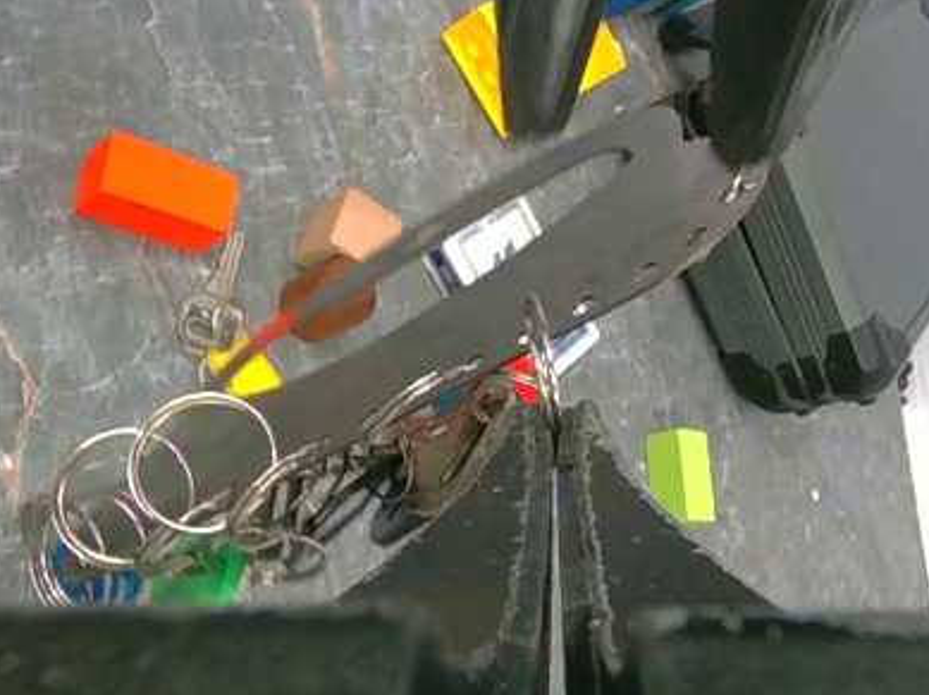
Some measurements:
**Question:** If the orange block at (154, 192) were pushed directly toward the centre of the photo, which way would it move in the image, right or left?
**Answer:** right

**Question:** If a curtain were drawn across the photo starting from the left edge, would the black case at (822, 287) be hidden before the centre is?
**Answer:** no

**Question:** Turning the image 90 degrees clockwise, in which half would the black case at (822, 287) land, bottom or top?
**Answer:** bottom

